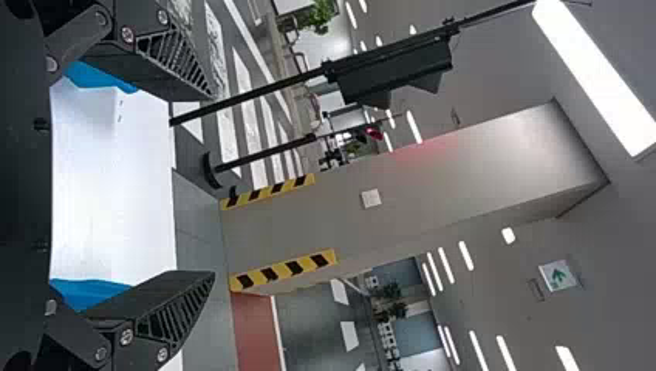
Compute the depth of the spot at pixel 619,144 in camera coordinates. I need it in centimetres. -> It's about 203 cm away.
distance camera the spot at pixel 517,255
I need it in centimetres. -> Estimated at 403 cm.
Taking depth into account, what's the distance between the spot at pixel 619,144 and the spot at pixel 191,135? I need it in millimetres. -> That's roughly 2906 mm.
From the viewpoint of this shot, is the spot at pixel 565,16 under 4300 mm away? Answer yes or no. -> yes
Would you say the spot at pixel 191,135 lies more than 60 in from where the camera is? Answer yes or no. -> yes
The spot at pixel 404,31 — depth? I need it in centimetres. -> It's about 580 cm away.
